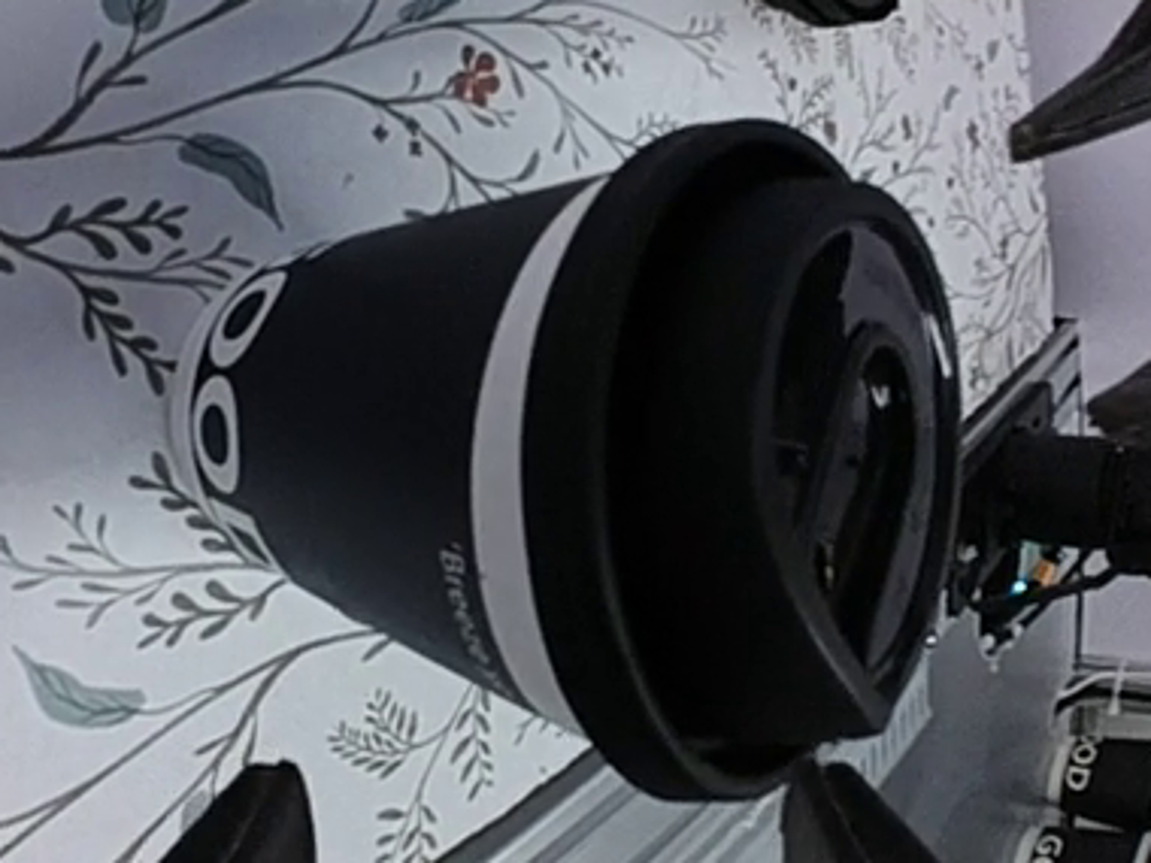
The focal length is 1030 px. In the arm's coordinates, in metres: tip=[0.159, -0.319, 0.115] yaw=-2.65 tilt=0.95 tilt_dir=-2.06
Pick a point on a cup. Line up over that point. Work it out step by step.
Cup: at (604, 440)
Going straight down, the gripper lands at: (78, 594)
Gap right in the image ~ 0.010 m
Gap up in the image ~ 0.038 m
Image right, in the arm's axes = (cos(yaw), sin(yaw)) = (cos(-2.65), sin(-2.65)) = (-0.882, -0.472)
Image up, in the arm's axes = (-sin(yaw), cos(yaw)) = (0.472, -0.882)
Move = gap right * image right + gap up * image up = 0.010 * (-0.882, -0.472) + 0.038 * (0.472, -0.882) = (0.009, -0.038) m
Goal = tip + move = (0.159, -0.319) + (0.009, -0.038) = (0.168, -0.357) m
Distance to move = sqrt(0.009**2 + (-0.038)**2) = 0.039 m
Lined up before moving (within 0.02 m)? 0.039 >= 0.02, so no
